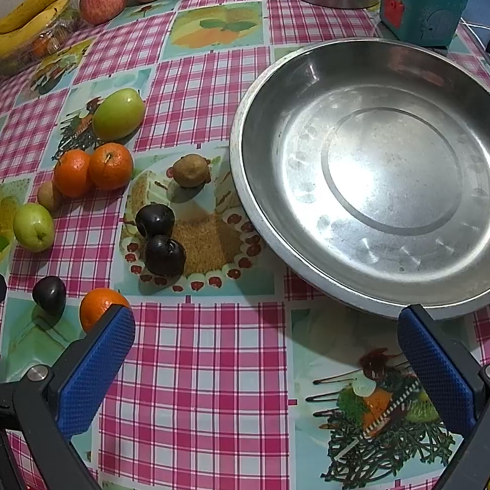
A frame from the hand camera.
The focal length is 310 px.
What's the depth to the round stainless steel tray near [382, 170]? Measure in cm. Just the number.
21.6

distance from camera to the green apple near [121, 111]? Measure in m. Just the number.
0.227

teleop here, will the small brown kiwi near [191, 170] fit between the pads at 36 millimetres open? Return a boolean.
True

